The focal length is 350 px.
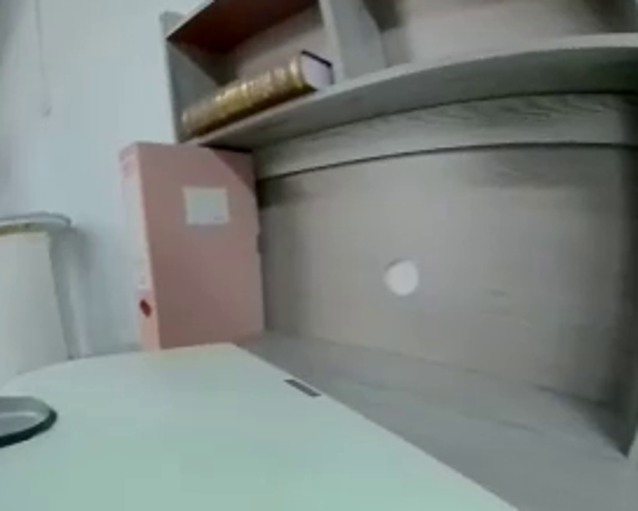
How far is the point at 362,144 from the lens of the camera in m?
0.547

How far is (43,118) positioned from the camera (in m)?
1.332

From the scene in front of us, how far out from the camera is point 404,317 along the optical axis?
54.5 cm

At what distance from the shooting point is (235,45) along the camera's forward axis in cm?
66.5

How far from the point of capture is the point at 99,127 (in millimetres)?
1031

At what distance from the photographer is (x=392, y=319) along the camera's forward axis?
0.554 m

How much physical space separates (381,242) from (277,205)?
196 millimetres

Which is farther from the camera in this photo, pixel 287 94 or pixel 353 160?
pixel 353 160

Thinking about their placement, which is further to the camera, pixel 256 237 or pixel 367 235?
pixel 256 237

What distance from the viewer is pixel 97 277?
45.57 inches

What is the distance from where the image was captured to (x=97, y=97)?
1024 millimetres

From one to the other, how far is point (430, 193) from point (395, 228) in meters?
0.068

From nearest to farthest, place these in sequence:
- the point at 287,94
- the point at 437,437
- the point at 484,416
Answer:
the point at 437,437, the point at 484,416, the point at 287,94

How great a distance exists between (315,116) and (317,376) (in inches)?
13.28

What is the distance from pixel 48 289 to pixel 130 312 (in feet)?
0.929

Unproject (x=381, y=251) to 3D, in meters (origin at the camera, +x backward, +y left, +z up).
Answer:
(-0.559, -0.090, 0.006)

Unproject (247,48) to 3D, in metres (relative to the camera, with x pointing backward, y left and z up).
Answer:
(-0.656, 0.102, 0.387)

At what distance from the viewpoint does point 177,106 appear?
1.948ft

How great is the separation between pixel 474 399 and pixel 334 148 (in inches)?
15.11

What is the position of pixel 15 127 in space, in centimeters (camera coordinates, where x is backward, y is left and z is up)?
(-164.2, 165.7, 91.1)

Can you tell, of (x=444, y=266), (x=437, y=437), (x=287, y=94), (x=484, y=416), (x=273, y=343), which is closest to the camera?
(x=437, y=437)

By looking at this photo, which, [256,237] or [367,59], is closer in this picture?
[367,59]

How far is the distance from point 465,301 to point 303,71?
1.104 ft
